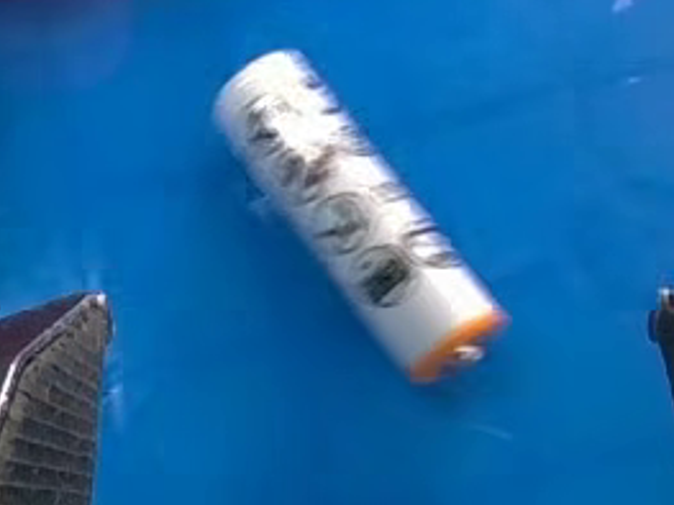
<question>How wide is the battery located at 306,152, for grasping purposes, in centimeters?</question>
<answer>1.5 centimetres</answer>
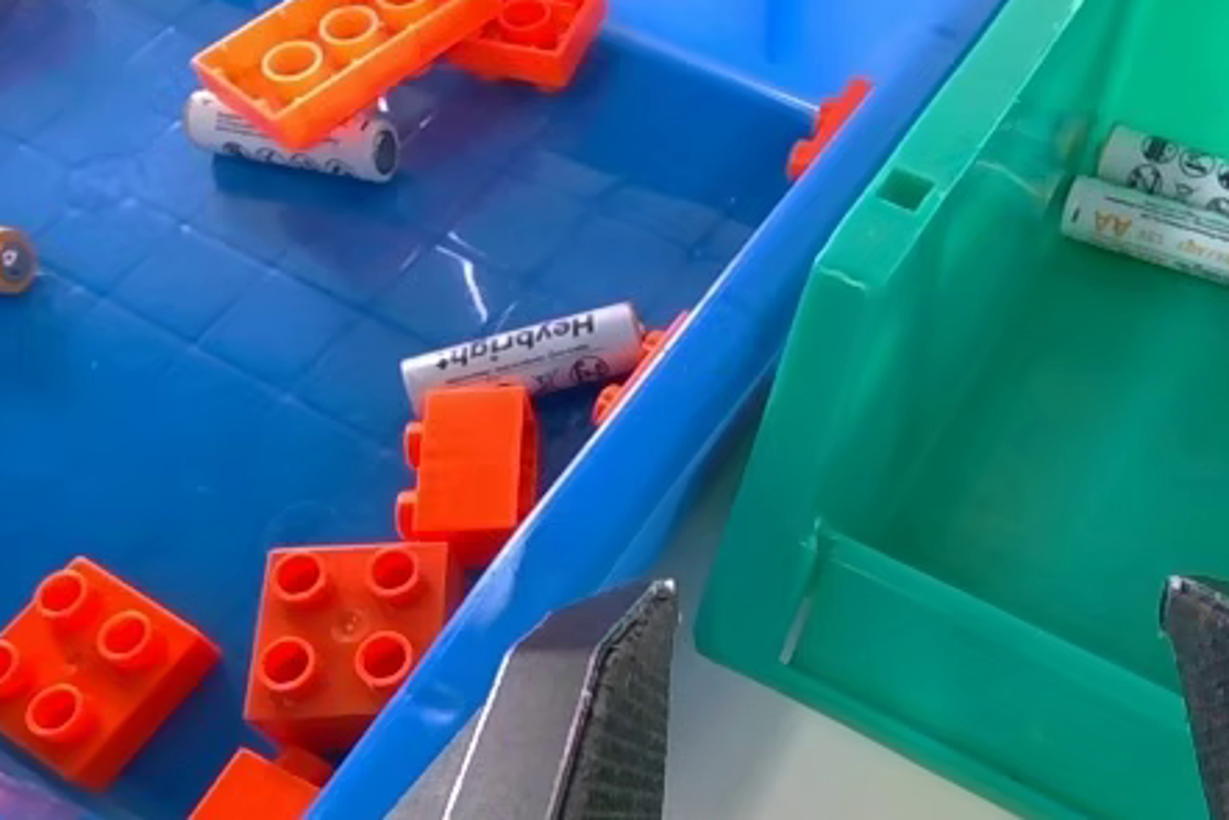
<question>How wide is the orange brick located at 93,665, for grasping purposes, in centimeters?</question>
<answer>3.0 centimetres</answer>
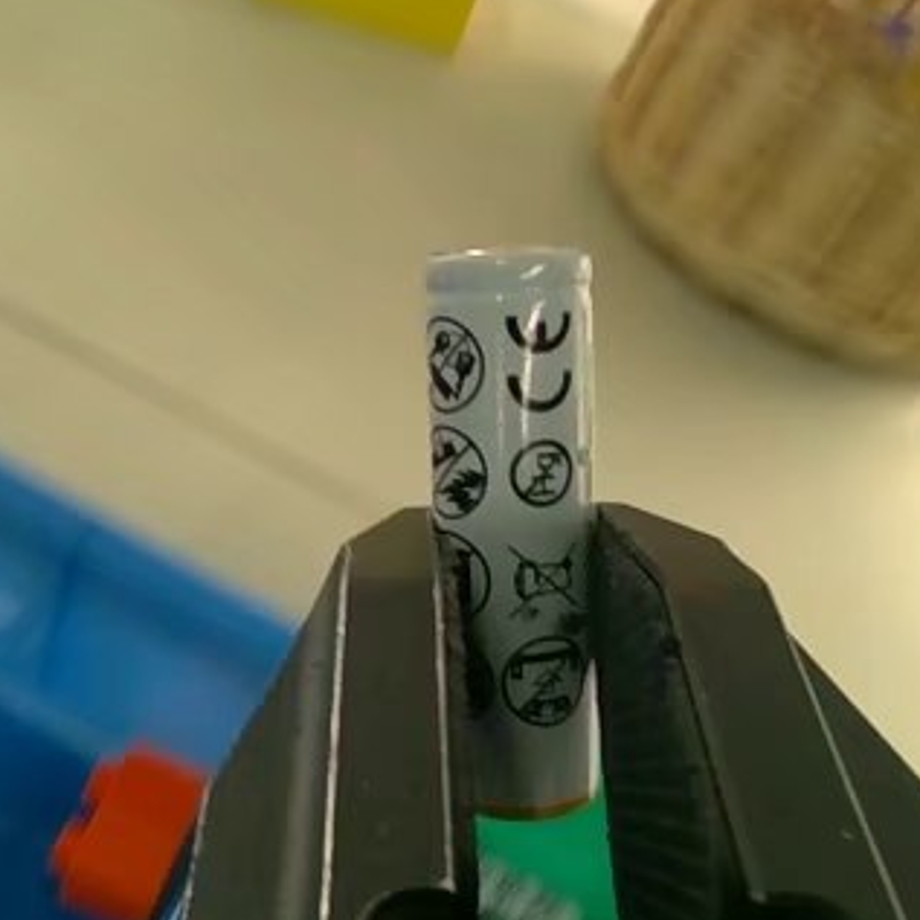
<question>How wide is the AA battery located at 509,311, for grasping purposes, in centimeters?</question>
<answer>1.2 centimetres</answer>
